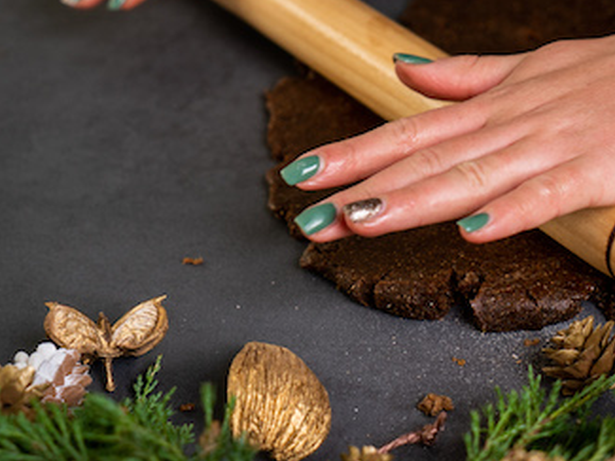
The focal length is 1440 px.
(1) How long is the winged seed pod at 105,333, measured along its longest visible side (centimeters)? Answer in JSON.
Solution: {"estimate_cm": 4.4}
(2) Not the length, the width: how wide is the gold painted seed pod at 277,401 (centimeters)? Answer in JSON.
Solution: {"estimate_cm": 3.4}
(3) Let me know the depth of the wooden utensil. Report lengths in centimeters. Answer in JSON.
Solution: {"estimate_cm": 53.9}
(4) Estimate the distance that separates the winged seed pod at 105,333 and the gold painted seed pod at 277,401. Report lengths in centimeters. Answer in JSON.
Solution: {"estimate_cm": 8.0}
